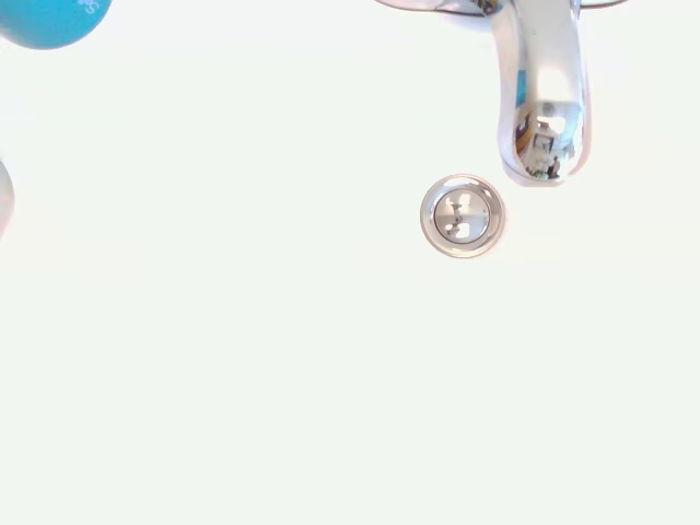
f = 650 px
The depth at the point at (591, 39) is forty-five centimetres.
From the viewpoint of this photo, the point at (491, 114) is forty-five centimetres away.
Taking depth into account, the point at (491, 114) and the point at (591, 39) are eight centimetres apart.
